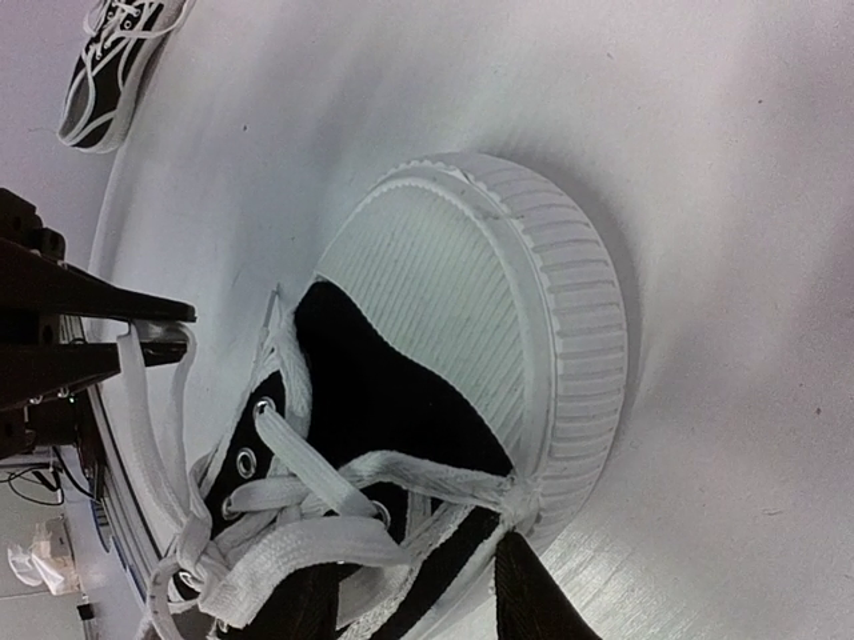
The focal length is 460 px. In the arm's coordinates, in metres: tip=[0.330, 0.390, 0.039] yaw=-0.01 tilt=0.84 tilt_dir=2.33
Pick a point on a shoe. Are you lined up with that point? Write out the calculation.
Shoe: pixel (422, 427)
Going straight down, the gripper lands at: (427, 550)
Error right in the picture ~ 0.000 m
Error up in the picture ~ 0.029 m
Picture right, in the arm's axes = (cos(yaw), sin(yaw)) = (cos(-0.01), sin(-0.01)) = (1.000, -0.010)
Picture up, in the arm's axes = (-sin(yaw), cos(yaw)) = (0.010, 1.000)
Move = error right * picture right + error up * picture up = 0.000 * (1.000, -0.010) + 0.029 * (0.010, 1.000) = (0.000, 0.029) m
Goal = tip + move = (0.330, 0.390) + (0.000, 0.029) = (0.330, 0.419) m
Length of the move = sqrt(0.000**2 + 0.029**2) = 0.029 m
Lined up (within 0.02 m)? 0.029 >= 0.02, so no
